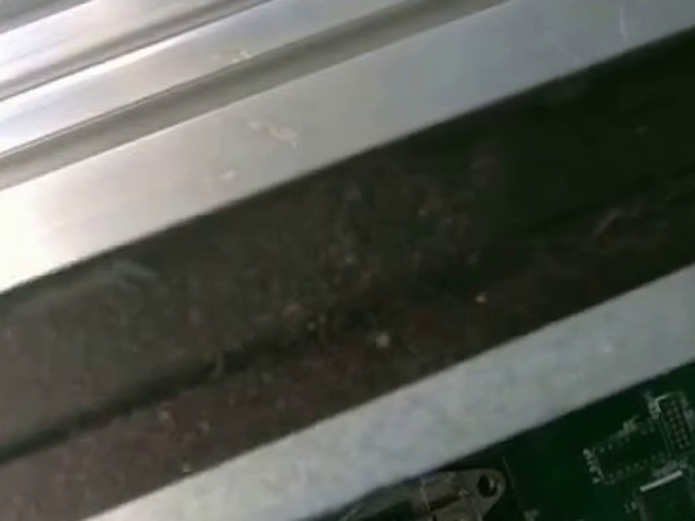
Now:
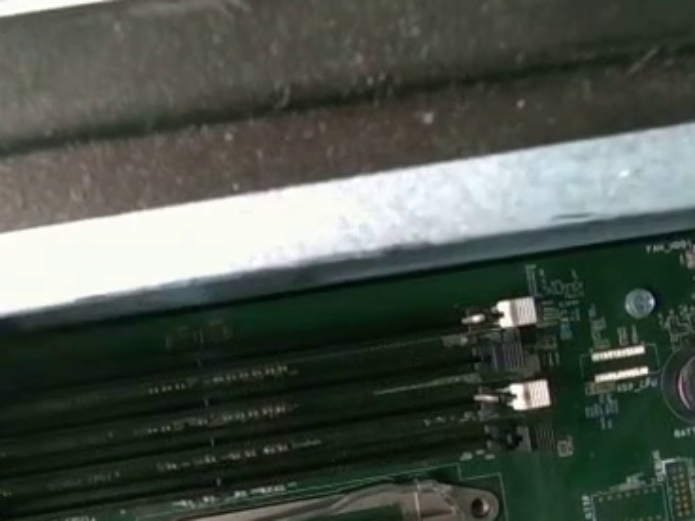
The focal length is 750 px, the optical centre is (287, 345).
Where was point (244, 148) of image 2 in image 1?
[185, 423]
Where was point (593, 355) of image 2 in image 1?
hidden
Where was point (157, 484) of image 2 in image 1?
out of view
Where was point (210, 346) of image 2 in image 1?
hidden
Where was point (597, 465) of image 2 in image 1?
[592, 417]
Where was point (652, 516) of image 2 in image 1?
[655, 455]
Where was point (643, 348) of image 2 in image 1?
hidden
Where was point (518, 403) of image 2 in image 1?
hidden
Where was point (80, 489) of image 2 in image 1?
out of view
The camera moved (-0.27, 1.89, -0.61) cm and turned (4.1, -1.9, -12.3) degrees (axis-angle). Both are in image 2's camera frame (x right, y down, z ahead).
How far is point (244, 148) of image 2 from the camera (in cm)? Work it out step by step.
Same point in image 1: (185, 423)
Lens distortion: small
Without the rotation = (185, 423) rotated by (-4.1, 1.9, 12.3) degrees = (189, 456)
Parallax in y = 456 - 148 = 308 px
Pixels from centre = 456 - 345 = 111 px
Depth = (focal length · move down - pixels from centre · move ahead) / parallax = (750 · 1.89 - 111 · (-0.61)) / 308 = (1417.5 - (-67.71)) / 308 = 1485.21 / 308 = 4.8 cm
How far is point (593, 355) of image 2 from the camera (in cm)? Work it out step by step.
Same point in image 1: hidden, so can't triangulate
Depth ≈ 20.1 cm
